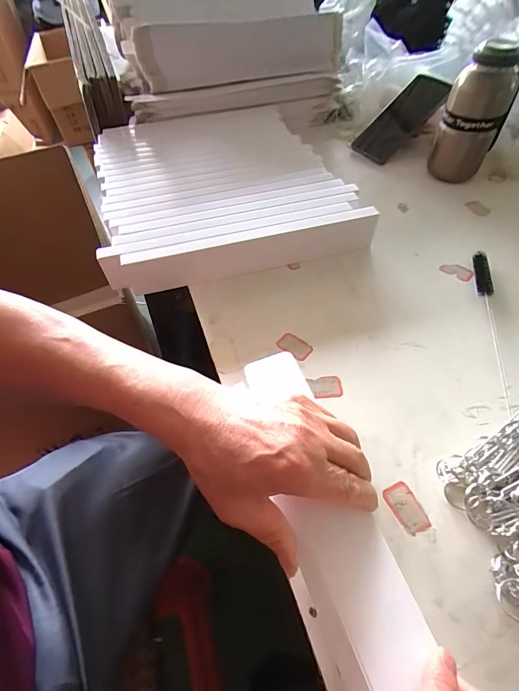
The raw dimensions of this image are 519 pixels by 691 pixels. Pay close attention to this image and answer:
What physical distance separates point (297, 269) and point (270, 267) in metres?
0.034

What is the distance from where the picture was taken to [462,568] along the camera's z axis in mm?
259

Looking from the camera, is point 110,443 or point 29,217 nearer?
point 110,443

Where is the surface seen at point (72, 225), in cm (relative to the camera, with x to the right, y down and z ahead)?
(-46.2, -29.9, 85.6)

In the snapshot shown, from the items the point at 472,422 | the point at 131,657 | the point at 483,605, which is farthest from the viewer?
the point at 131,657

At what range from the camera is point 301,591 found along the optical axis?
9.97 inches

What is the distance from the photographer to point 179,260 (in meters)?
0.406

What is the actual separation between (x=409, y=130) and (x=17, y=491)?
72.9cm

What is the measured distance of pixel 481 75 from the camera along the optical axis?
0.439 m

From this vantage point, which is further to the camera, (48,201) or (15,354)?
(48,201)

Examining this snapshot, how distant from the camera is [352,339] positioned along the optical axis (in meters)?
0.383

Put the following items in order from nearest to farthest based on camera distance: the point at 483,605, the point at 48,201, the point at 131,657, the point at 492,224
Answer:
the point at 483,605, the point at 131,657, the point at 492,224, the point at 48,201

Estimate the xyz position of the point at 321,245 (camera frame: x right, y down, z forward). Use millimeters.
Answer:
(76, -122, 429)

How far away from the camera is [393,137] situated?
0.566 meters

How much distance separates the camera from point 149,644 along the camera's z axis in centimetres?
40.6

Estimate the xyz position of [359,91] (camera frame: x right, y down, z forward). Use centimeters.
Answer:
(17.7, -45.0, 61.7)

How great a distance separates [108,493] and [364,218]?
441 millimetres

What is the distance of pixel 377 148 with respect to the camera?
0.576m

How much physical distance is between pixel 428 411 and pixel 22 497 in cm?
42.2

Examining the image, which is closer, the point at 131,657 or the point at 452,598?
the point at 452,598

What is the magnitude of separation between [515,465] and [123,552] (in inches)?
16.06

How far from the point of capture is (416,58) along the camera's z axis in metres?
0.570
